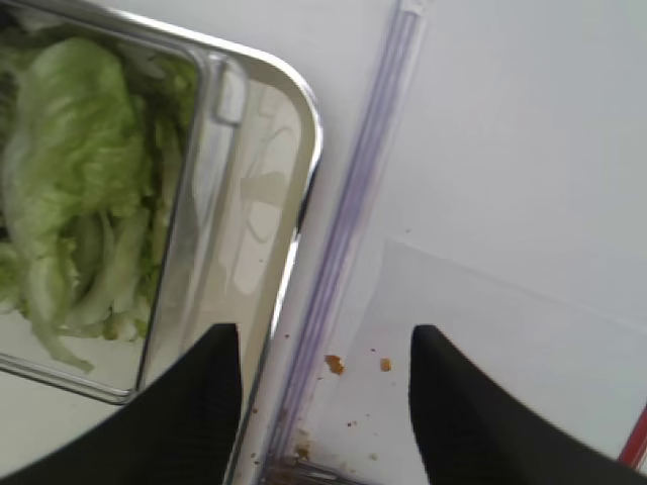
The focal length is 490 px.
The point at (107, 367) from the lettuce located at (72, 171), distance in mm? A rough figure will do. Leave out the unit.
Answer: 114
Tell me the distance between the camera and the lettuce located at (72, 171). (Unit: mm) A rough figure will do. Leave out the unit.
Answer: 173
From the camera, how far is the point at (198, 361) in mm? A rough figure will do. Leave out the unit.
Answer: 96
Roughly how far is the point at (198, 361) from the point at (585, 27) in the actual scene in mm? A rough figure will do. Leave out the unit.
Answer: 193
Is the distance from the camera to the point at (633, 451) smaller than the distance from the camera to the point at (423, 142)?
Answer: no
